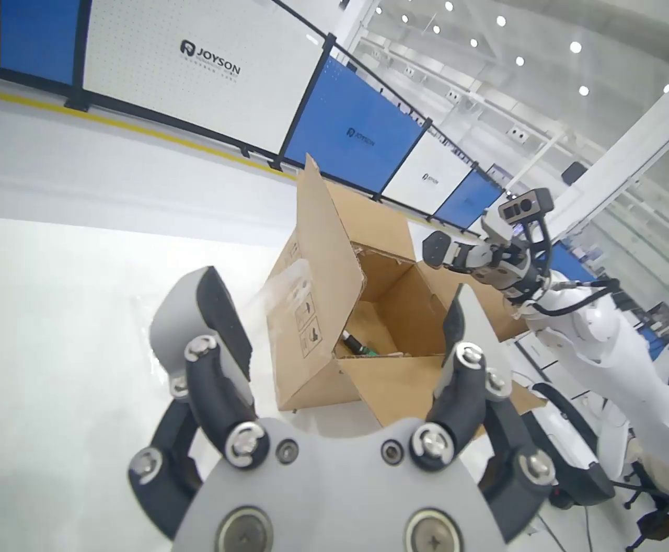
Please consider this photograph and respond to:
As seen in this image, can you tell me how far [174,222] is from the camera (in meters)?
1.315

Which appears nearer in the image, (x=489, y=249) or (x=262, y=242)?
(x=489, y=249)

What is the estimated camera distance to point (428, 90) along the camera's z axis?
254.33 inches

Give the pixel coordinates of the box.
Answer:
(324, 251)

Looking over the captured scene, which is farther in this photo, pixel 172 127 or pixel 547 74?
pixel 547 74

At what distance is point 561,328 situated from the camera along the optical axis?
325 millimetres

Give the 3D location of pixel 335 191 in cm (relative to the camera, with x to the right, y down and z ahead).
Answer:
(-1.0, -15.6, 46.3)

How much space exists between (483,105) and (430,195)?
4806 millimetres

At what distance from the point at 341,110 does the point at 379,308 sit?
2294 mm

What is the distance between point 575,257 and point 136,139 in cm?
794.5

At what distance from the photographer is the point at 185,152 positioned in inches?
69.34

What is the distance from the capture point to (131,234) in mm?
410

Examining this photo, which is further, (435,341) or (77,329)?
(435,341)

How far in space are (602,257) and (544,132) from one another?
350.4 cm

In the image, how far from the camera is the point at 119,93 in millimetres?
1533

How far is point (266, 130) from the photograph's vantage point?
2.130 meters

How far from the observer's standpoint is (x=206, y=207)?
1.517 m

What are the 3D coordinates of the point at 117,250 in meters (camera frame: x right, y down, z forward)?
(-0.354, -0.040, 0.378)
